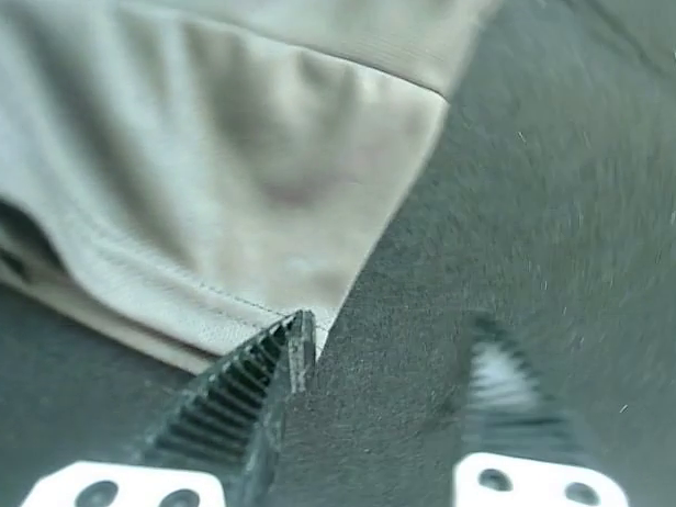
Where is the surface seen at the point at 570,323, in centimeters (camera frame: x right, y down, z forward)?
(11.7, 3.5, 25.5)

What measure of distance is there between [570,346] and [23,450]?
0.779 ft

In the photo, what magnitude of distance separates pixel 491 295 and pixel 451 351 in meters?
0.031

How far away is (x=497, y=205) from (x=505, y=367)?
0.408ft

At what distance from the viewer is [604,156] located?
0.246 m

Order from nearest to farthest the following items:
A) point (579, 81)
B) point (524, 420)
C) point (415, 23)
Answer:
point (524, 420), point (415, 23), point (579, 81)

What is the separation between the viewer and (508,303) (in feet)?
0.754

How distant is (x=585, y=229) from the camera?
0.817ft

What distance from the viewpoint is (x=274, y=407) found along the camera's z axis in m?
0.099

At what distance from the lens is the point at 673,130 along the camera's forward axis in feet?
0.895

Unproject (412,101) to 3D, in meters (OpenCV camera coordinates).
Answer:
(0.027, -0.055, 0.179)

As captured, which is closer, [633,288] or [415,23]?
[415,23]

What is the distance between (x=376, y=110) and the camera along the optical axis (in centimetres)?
17.2

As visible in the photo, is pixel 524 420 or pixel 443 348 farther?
pixel 443 348

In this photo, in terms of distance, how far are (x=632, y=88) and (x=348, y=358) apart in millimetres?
195

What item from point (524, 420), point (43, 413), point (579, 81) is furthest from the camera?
point (579, 81)

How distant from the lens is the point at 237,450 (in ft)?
0.283

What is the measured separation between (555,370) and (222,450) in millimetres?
214

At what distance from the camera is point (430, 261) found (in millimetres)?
202

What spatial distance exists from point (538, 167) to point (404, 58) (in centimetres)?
8.7

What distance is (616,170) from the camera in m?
0.253

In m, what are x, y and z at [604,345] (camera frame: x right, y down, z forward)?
(0.142, 0.049, 0.270)

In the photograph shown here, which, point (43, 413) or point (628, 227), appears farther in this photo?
point (628, 227)
